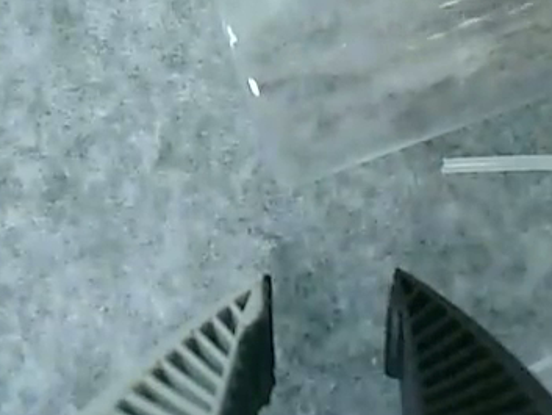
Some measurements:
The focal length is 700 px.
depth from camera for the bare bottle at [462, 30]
15.8 centimeters
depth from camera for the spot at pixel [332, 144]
16.0 centimeters
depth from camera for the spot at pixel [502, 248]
15.1 centimeters
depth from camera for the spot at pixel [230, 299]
12.9 centimeters
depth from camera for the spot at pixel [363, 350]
15.1 centimeters
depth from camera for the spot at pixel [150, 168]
16.4 centimeters
